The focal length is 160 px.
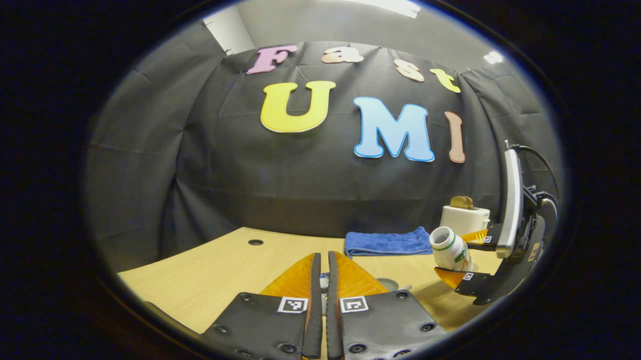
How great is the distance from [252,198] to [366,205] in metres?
0.48

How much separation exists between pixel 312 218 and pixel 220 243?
1.279 feet

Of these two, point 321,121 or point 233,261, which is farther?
point 321,121

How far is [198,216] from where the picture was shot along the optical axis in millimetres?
611

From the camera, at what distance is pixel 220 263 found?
12.90 inches

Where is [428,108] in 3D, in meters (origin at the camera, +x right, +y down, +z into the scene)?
(0.579, -0.455, 0.613)

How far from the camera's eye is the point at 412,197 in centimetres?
61.2

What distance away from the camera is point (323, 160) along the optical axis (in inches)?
24.71

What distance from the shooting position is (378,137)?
2.031 feet

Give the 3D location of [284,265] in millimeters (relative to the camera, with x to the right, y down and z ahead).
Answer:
(-101, 265, 397)

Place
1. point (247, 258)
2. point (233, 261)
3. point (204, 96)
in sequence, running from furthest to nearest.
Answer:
point (204, 96) → point (247, 258) → point (233, 261)

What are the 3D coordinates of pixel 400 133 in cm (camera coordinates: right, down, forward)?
(35.9, -25.4, 61.3)

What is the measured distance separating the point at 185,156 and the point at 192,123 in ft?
0.68

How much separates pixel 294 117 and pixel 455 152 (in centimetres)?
82.5

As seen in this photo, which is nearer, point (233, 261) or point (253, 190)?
point (233, 261)

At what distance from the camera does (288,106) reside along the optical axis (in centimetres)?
63.5

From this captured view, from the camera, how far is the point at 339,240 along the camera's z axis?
639 mm

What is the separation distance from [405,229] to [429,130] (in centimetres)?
55.0

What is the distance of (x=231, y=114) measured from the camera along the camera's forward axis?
0.62 metres

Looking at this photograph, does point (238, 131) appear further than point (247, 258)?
Yes

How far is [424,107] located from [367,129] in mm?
394

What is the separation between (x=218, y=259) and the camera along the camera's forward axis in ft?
1.14

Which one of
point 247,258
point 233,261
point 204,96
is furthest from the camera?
point 204,96
